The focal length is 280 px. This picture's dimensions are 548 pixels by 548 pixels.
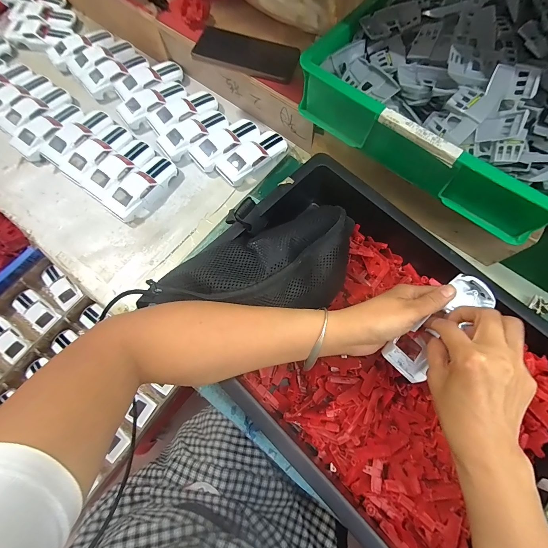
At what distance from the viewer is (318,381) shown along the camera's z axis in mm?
360

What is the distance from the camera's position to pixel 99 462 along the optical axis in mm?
209

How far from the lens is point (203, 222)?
0.466 metres

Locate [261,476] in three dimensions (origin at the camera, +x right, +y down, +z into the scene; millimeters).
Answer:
(-19, 297, 415)

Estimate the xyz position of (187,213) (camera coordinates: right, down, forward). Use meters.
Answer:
(-0.143, -0.100, 0.471)

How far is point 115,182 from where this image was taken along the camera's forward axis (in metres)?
0.460

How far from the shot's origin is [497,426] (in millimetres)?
230

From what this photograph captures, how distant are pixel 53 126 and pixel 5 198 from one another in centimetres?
14.7

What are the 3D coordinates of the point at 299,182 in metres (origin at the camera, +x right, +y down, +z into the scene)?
(0.034, -0.126, 0.389)

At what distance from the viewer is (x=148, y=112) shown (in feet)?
1.644

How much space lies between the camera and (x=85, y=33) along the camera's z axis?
56.0cm

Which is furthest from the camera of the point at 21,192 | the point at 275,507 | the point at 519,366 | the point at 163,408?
the point at 163,408

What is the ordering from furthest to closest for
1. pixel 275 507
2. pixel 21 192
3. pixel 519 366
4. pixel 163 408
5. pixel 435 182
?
pixel 163 408 → pixel 21 192 → pixel 275 507 → pixel 435 182 → pixel 519 366

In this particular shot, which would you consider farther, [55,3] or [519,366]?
[55,3]

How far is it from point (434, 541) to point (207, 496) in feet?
0.919

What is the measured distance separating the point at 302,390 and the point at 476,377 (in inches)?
8.25

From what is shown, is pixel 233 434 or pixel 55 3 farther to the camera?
pixel 55 3

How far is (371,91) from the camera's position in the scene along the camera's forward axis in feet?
1.169

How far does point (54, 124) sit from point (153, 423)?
56.5 cm

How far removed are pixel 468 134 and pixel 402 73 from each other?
110 millimetres

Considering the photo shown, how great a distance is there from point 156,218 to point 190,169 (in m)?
0.108

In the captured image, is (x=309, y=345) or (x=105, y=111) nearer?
(x=309, y=345)

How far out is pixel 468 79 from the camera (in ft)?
1.050
